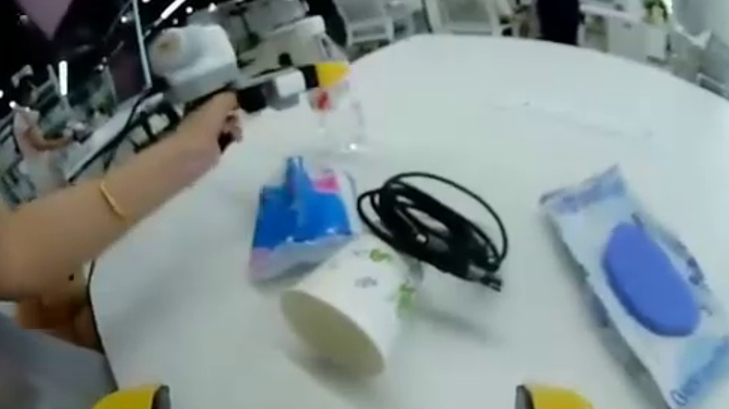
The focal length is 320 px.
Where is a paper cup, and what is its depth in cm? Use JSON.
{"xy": [344, 310], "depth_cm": 15.2}
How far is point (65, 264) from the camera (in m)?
0.199
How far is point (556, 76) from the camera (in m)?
0.446
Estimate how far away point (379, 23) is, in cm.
229.3
